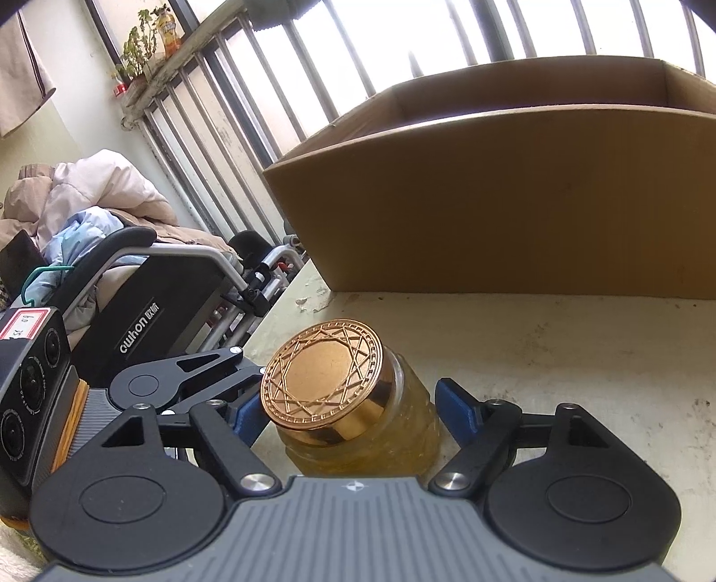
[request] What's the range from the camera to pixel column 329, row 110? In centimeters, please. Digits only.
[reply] 71.0
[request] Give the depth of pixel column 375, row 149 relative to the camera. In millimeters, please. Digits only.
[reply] 171
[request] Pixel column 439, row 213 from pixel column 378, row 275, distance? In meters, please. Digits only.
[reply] 0.074
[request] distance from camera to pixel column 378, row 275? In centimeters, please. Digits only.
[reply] 24.3
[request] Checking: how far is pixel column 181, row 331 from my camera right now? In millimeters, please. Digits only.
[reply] 468
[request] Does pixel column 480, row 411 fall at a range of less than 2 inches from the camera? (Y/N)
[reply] N
